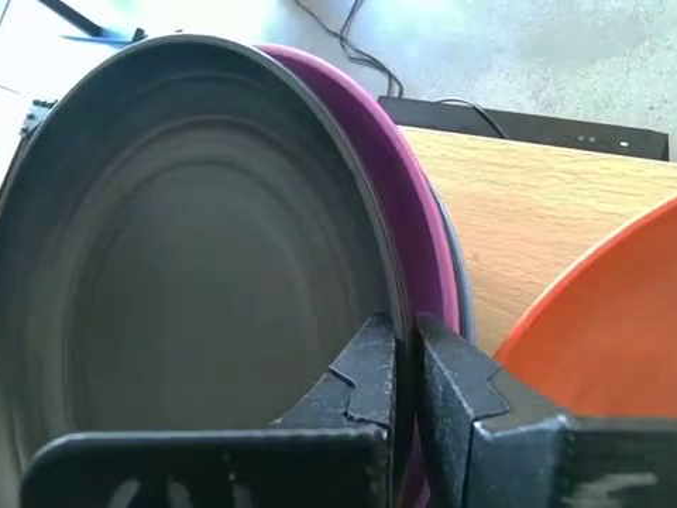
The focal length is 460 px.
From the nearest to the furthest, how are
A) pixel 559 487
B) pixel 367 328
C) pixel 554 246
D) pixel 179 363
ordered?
pixel 559 487 < pixel 367 328 < pixel 554 246 < pixel 179 363

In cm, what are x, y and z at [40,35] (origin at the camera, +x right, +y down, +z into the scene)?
(-173.4, -126.7, 272.0)

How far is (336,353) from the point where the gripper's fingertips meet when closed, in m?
0.030

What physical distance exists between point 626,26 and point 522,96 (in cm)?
29.3

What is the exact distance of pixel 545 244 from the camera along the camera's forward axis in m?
0.148

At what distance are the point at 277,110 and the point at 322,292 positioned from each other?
0.056m

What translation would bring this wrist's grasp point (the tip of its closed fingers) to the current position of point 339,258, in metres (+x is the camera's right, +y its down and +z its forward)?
(-0.015, -0.017, 0.022)

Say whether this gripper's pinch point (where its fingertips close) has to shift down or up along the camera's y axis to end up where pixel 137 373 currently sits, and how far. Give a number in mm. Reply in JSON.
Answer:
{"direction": "down", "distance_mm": 27}

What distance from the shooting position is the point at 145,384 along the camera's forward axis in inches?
6.93

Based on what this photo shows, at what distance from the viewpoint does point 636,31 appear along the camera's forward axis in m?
1.095

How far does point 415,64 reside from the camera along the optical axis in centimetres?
140.7

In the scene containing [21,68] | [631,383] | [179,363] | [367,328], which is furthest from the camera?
[21,68]

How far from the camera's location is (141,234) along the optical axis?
0.182m

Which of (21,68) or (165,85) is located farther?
(21,68)

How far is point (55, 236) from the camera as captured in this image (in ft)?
0.639

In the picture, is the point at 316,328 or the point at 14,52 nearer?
the point at 316,328

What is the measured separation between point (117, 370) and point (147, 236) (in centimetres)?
5.4

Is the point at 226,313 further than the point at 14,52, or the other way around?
the point at 14,52

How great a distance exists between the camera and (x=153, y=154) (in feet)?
0.576

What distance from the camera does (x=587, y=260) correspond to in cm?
9.9

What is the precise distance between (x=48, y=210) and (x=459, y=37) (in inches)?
55.33

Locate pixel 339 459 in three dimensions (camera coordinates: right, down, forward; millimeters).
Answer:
(0, 15, 34)

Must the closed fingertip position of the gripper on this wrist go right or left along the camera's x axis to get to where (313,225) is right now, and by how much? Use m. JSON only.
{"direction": "left", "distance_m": 0.023}

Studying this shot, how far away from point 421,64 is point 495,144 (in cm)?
135.9

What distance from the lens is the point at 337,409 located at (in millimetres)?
62

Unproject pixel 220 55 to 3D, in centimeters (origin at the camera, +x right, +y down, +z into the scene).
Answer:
(-3.5, -6.0, 13.9)

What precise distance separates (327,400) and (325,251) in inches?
2.93
